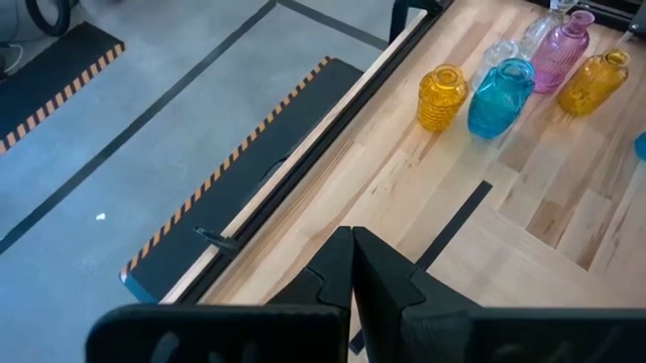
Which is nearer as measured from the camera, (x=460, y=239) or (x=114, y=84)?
(x=460, y=239)

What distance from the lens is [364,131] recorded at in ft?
1.85

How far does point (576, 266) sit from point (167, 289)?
1410mm

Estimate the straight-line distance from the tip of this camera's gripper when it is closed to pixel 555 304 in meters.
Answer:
0.28

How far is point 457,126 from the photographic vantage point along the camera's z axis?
1.808 feet

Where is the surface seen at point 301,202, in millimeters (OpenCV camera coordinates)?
(-38, 29, 520)

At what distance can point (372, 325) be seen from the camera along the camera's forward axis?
0.08m

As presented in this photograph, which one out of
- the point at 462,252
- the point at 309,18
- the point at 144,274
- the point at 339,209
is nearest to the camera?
the point at 462,252

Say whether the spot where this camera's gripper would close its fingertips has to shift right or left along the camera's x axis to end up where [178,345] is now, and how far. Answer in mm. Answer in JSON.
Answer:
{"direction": "left", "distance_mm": 26}

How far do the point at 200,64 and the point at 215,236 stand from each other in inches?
68.57

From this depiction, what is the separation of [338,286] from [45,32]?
9.790 feet

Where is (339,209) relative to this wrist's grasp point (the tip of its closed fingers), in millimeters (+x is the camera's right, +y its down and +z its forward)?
(13, 20, 399)

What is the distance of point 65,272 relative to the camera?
4.720 feet

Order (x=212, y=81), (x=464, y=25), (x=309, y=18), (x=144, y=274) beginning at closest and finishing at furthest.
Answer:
(x=464, y=25)
(x=144, y=274)
(x=212, y=81)
(x=309, y=18)

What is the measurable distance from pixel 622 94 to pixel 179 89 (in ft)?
6.24

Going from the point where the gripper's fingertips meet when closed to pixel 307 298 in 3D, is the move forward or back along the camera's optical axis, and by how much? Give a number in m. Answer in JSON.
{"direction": "back", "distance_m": 0.050}

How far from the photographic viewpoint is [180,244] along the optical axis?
141.9 cm

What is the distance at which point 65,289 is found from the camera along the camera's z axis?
140.5cm

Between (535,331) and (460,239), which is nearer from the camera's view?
(535,331)

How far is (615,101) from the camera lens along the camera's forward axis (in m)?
0.54

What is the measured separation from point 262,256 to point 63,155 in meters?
1.81

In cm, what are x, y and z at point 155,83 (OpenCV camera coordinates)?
(-98.2, -58.7, 188.6)

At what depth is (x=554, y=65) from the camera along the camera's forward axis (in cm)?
51.7

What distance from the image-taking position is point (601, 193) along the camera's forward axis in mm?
477

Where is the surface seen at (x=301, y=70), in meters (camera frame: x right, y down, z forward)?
(-0.132, -0.635, 1.816)

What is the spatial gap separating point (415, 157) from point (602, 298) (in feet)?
0.99

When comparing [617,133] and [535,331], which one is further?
[617,133]
